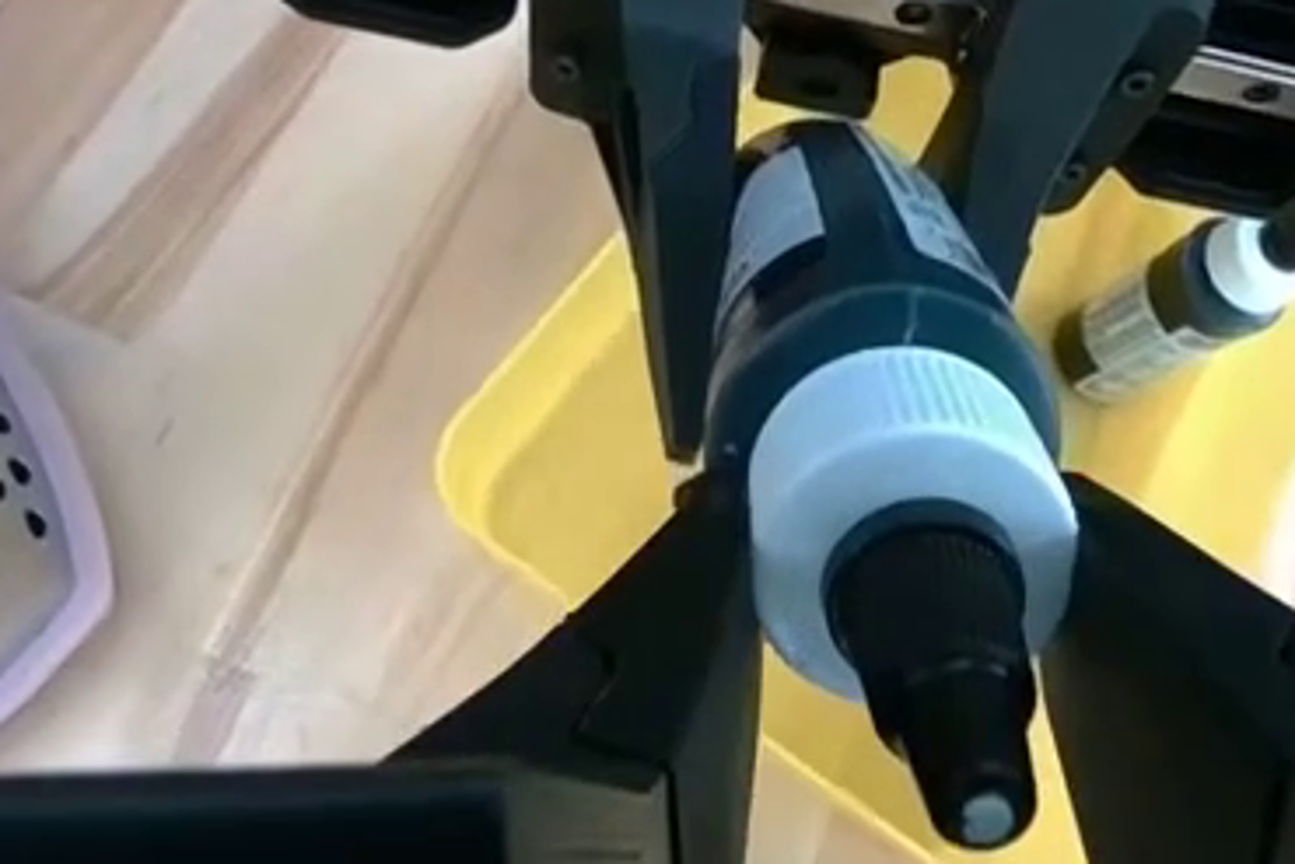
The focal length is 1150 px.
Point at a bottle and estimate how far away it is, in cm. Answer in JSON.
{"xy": [1233, 271], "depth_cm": 30.5}
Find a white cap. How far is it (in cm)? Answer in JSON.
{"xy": [901, 428], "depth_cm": 8.9}
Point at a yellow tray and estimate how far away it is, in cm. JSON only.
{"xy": [558, 477], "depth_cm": 32.5}
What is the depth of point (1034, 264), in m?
0.392
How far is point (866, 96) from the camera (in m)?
0.206
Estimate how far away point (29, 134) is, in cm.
31.5
